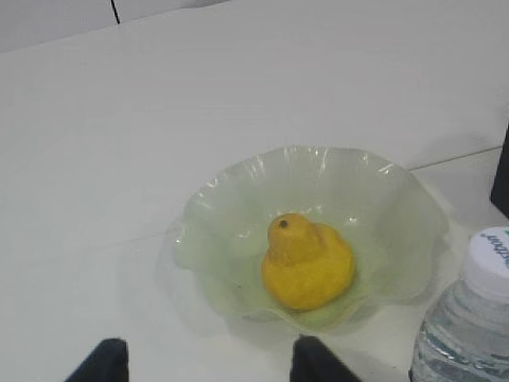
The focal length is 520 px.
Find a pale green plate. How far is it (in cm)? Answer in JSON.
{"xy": [352, 190], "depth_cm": 49.4}
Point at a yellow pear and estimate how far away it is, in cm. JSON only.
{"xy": [308, 264], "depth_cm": 39.9}
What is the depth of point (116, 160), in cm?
65.5
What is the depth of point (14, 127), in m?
0.763
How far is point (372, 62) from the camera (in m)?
0.713
